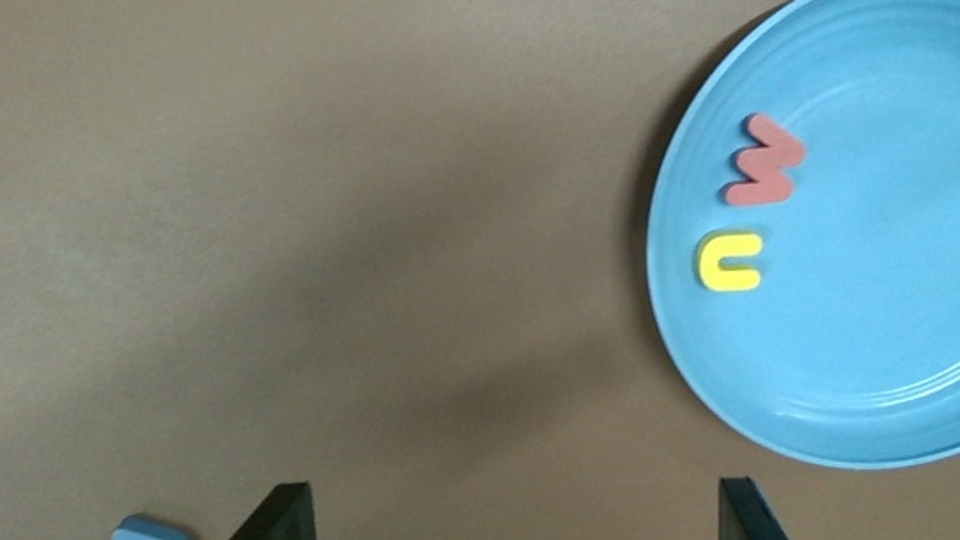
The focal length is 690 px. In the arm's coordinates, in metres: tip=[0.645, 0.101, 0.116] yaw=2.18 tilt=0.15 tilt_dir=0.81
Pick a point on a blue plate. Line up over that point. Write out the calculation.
Blue plate: at (888, 238)
Spot straight below the gripper: (525, 311)
Gap right in the picture ≈ 0.147 m
Gap up in the picture ≈ 0.028 m
Picture right, in the arm's axes = (cos(yaw), sin(yaw)) = (cos(2.18), sin(2.18)) = (-0.572, 0.820)
Picture up, in the arm's axes = (-sin(yaw), cos(yaw)) = (-0.820, -0.572)
Move = gap right * picture right + gap up * picture up = 0.147 * (-0.572, 0.820) + 0.028 * (-0.820, -0.572) = (-0.107, 0.105) m
Goal = tip + move = (0.645, 0.101) + (-0.107, 0.105) = (0.538, 0.206) m
Length of the move = sqrt((-0.107)^2 + 0.105^2) = 0.150 m
Lined up to begin with (within 0.02 m)? 0.150 >= 0.02, so no
